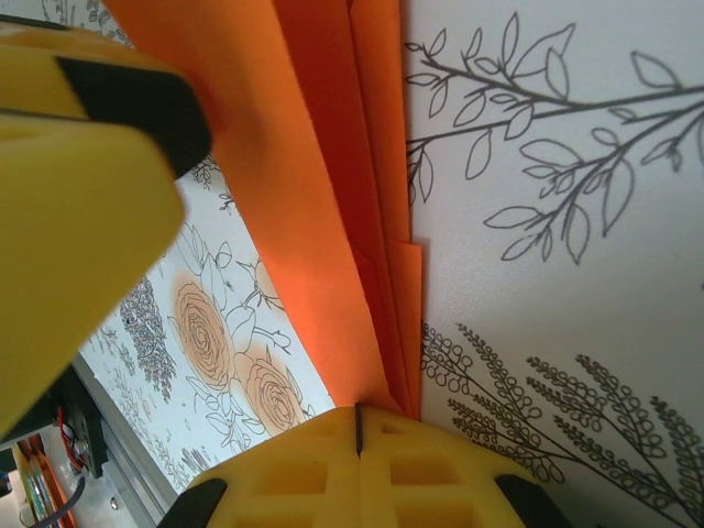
- distance camera the spot at pixel (326,396)
Measure in mm. Roughly is fine.
- ~104 mm
- What's the additional depth of the spot at pixel (266,353) compared with the spot at pixel (297,180)? Measure in mm. Roughly is fine.
- ~41 mm
- Along the viewing direction, how far away is the spot at pixel (250,67)? Measure in mm. Roughly is fine.
- ~75 mm
- Tell which is farther away: the spot at pixel (125,417) or the spot at pixel (415,26).
- the spot at pixel (125,417)
